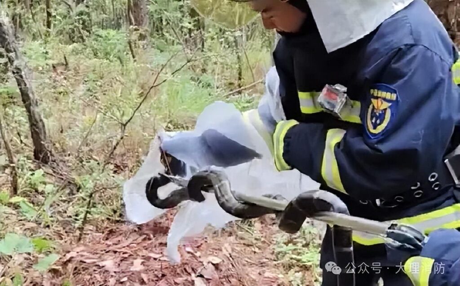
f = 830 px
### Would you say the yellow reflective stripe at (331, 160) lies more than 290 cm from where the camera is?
no

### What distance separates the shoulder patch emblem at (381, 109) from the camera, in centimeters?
It's 145.1 cm away.

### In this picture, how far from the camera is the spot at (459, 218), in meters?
It's roughly 1.589 m from the lens.

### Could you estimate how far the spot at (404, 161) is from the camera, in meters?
1.445 m, roughly.

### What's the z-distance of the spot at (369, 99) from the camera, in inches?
Estimated at 58.5 in.

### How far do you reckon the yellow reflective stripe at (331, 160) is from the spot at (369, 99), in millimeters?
Around 132 mm, point to point.

